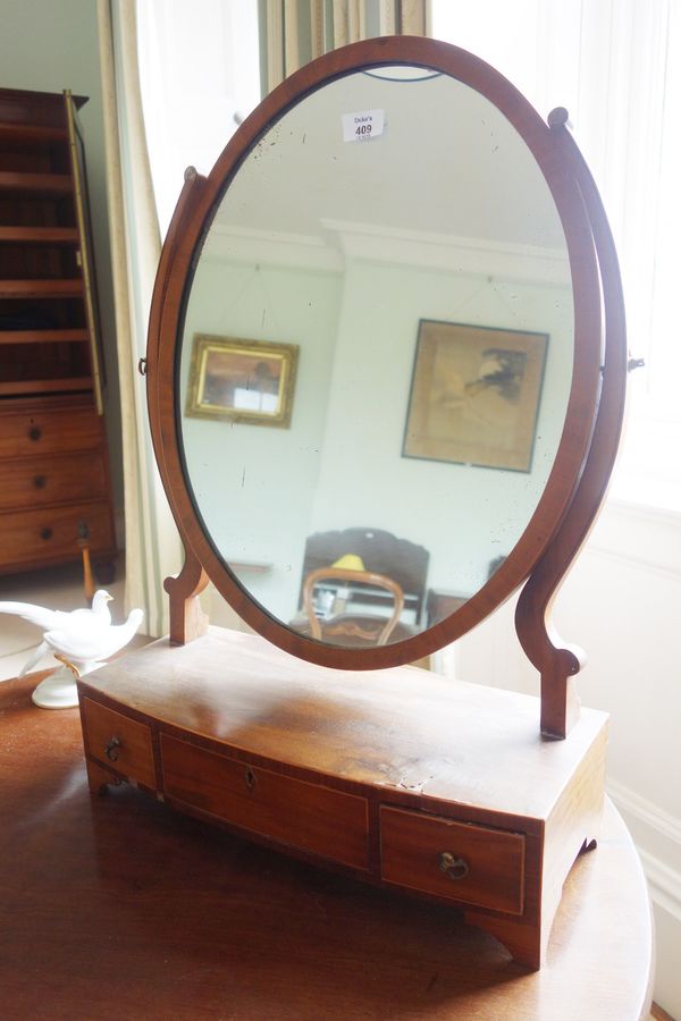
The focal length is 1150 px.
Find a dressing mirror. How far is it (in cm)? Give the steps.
Pixel: (379, 479)
Edges: (372, 880), (393, 43)
Size in the image = sqrt((393 - 372)**2 + (880 - 43)**2) = 837 px
Actual size ~ 59.3 cm
Distance = focal length * actual size / size in the image = 1150 * 59.3 / 837 = 81.5 cm
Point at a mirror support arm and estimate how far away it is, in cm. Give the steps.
Pixel: (593, 475)
Edges: (552, 734), (565, 112)
Size in the image = sqrt((565 - 552)**2 + (734 - 112)**2) = 622 px
Actual size ~ 41.2 cm
Distance = focal length * actual size / size in the image = 1150 * 41.2 / 622 = 76.2 cm
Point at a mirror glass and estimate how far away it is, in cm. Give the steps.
Pixel: (377, 357)
Edges: (341, 643), (413, 72)
Size in the image = sqrt((413 - 341)**2 + (643 - 72)**2) = 576 px
Actual size ~ 41.6 cm
Distance = focal length * actual size / size in the image = 1150 * 41.6 / 576 = 83.1 cm
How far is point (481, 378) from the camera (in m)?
0.78
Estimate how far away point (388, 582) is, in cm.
82.7
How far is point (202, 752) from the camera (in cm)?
81.3
